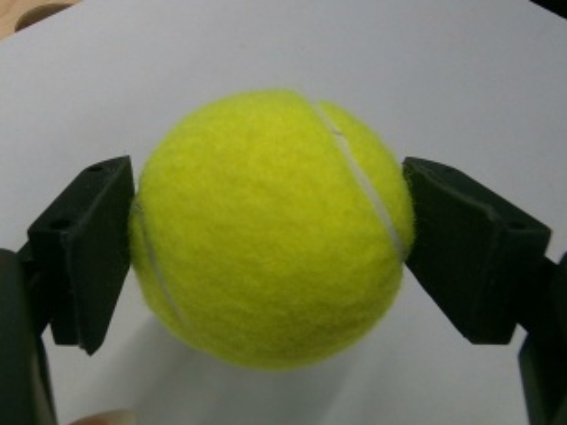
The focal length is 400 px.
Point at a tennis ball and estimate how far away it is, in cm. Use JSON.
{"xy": [270, 212], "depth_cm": 7.7}
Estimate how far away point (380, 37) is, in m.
0.243
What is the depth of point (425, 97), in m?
0.222
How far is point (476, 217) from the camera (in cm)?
8.0
